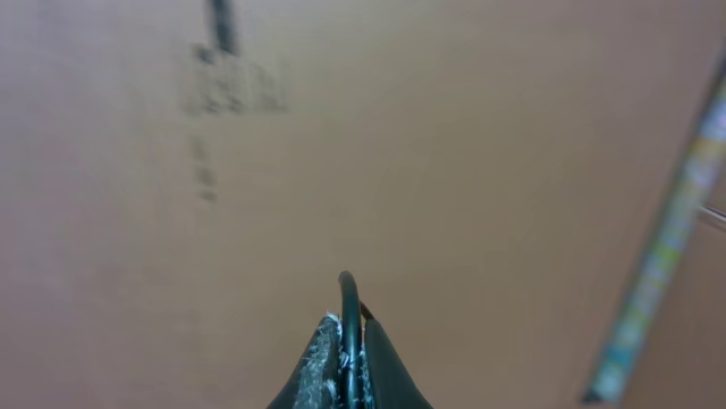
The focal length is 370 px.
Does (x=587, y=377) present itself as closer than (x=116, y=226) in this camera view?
No

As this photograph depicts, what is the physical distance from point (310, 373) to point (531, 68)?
46.3cm

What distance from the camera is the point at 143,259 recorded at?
44.0cm

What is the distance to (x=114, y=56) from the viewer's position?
0.354 m

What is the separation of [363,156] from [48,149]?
0.331m

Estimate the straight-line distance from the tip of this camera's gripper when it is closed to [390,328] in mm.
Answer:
486

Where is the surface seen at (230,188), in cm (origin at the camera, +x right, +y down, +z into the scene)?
(-14.9, -1.7, 42.5)

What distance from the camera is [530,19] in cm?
41.0

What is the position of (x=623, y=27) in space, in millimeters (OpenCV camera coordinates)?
(311, -206, 430)

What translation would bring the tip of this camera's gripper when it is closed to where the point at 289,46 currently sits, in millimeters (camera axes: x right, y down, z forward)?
(-72, -196, 284)

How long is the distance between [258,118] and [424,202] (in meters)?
0.229

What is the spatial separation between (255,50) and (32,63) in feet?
0.677

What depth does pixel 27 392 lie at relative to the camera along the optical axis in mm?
484

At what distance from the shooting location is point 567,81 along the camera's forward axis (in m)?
0.445

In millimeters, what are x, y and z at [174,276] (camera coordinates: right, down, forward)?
(-231, 92, 456)

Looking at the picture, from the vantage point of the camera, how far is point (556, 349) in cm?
63.9

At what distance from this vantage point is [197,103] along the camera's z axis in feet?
1.261

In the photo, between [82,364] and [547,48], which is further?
[82,364]

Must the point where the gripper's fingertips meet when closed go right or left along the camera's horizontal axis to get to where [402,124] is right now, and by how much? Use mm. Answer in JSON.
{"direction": "right", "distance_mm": 50}

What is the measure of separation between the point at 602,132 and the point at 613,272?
0.807ft

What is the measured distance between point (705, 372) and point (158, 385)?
0.815 metres

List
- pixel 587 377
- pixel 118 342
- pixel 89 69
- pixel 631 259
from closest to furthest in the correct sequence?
pixel 89 69 → pixel 118 342 → pixel 631 259 → pixel 587 377

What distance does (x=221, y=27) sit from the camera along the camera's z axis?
0.361 metres

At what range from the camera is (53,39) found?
0.340 meters

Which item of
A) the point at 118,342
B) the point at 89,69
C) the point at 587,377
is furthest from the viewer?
the point at 587,377

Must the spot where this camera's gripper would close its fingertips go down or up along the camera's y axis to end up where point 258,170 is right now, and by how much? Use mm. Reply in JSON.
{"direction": "up", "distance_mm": 71}

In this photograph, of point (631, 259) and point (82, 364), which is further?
point (631, 259)
